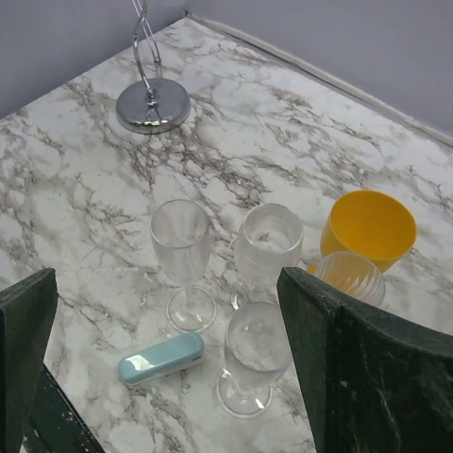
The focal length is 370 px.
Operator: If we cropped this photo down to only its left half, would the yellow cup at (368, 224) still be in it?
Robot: no
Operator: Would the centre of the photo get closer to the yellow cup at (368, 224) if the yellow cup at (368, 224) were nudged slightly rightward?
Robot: no
